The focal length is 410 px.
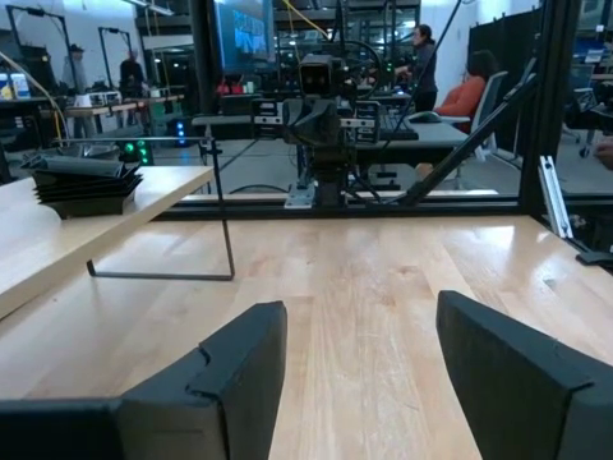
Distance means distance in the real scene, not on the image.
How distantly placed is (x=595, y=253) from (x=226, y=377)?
24.95 inches

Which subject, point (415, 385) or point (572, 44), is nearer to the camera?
point (415, 385)

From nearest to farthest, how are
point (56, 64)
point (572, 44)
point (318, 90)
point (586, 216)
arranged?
point (318, 90) < point (572, 44) < point (586, 216) < point (56, 64)

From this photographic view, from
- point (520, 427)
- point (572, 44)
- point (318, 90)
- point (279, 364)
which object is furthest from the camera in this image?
point (572, 44)

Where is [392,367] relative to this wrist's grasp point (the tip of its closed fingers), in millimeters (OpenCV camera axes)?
(63, 102, 255)

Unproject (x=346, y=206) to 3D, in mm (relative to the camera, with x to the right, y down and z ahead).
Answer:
(75, -44, 765)

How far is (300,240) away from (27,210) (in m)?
0.384

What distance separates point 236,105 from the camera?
1.173 m

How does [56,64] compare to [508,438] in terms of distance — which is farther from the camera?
[56,64]

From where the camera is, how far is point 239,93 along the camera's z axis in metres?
1.194

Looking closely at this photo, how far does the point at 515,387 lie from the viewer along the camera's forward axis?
0.069m

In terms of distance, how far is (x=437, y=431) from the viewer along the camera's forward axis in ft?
0.967

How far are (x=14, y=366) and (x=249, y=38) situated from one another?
1125 mm

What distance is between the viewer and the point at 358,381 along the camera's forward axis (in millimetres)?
349

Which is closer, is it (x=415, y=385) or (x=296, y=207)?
(x=415, y=385)

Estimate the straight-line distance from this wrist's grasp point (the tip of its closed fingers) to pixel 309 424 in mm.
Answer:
236

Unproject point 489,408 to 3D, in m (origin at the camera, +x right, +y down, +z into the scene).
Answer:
(0.036, 0.035, 0.078)

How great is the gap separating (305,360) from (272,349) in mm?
307

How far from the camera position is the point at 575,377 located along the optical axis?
6.0cm

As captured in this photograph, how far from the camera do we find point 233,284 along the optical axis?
0.532 metres

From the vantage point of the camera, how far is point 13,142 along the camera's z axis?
13.412 feet

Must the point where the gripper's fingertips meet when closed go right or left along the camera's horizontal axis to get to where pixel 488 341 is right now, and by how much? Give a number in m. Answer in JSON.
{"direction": "right", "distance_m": 0.021}

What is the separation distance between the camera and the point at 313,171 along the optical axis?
0.747 meters

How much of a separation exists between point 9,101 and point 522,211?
4572 mm

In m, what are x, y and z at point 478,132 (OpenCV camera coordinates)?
(0.293, -0.167, 0.696)

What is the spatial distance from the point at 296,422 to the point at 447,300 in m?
0.252

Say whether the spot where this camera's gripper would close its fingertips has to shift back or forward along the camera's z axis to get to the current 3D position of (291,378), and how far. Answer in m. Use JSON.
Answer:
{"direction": "forward", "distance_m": 0.248}
